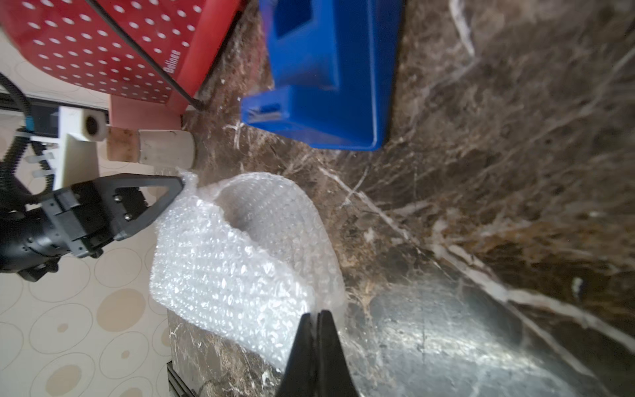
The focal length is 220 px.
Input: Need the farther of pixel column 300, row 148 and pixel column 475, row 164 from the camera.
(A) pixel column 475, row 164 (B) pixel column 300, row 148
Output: B
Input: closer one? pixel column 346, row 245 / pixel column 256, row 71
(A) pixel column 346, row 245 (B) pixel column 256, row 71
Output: A
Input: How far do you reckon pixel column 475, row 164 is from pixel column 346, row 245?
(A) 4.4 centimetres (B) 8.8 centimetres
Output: B
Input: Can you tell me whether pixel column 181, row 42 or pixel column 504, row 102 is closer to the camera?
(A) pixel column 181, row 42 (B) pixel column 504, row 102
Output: B
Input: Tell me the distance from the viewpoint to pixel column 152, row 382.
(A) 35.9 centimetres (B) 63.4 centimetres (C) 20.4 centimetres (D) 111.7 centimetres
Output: B
